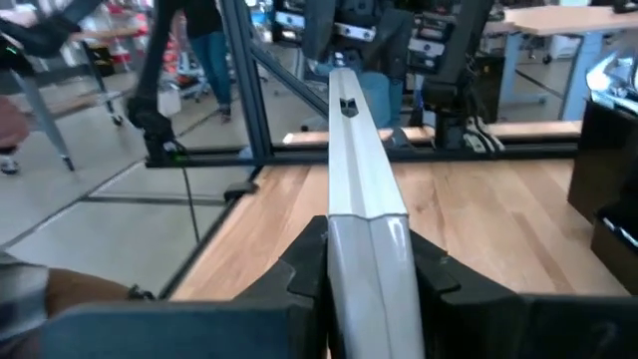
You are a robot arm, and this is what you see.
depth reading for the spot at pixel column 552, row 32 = 1.50 meters
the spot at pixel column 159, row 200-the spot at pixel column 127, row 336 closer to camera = the spot at pixel column 127, row 336
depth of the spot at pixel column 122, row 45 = 3.61 meters
